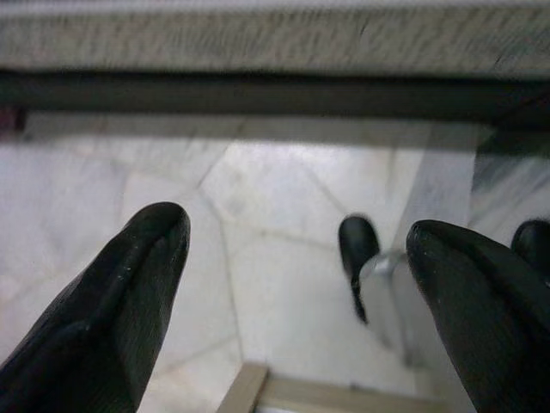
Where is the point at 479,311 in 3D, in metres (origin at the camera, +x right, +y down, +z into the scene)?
(0.041, 0.022, 0.070)

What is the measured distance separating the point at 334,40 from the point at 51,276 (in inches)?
29.24

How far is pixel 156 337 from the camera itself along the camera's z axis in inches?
3.11

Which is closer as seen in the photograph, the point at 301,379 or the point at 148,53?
the point at 148,53

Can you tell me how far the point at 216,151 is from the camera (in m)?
0.694

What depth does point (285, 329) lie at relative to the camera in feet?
2.113

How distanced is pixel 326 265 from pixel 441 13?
16.99 inches

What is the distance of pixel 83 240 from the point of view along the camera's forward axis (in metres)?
0.734

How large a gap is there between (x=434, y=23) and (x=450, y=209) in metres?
0.370

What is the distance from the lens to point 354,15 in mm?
331

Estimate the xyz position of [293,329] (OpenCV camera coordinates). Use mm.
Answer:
(29, 229, 640)

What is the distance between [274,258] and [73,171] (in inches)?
19.17

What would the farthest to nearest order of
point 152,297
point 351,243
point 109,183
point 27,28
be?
point 109,183 > point 351,243 > point 27,28 > point 152,297

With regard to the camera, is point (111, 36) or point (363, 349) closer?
point (111, 36)

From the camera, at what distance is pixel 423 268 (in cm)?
9.6

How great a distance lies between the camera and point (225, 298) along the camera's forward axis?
0.671 m

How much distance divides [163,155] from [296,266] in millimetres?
354

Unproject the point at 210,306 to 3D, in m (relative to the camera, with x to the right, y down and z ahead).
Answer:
(-0.130, 0.197, 0.678)

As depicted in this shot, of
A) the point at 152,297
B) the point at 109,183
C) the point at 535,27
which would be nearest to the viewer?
the point at 152,297

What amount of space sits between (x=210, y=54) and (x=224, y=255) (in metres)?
0.375

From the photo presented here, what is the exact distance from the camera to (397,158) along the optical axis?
62.9cm

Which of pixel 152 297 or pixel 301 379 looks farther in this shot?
pixel 301 379

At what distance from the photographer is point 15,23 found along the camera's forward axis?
0.382m
